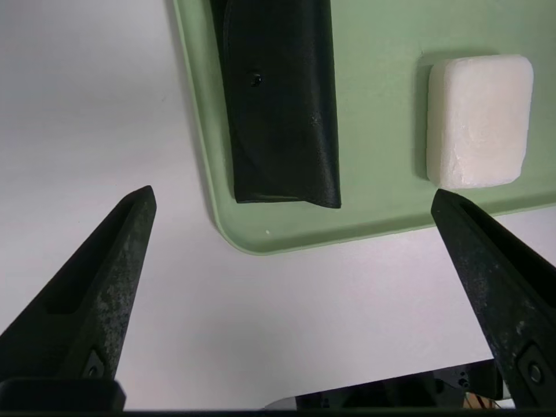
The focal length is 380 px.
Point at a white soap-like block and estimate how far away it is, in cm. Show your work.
Position in the image: (479, 99)
Edges: (477, 187), (481, 56)
Span in the image = √((481 − 477)² + (187 − 56)²) = 131 px
Physical span ≈ 8.4 cm
Distance from the camera = focal length × physical span ÷ span in the image = 380 × 8.4 ÷ 131 = 24.4 cm
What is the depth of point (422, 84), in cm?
26.1
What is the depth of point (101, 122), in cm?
25.2
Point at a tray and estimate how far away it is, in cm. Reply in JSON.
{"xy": [394, 35], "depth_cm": 25.1}
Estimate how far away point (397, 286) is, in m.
0.304
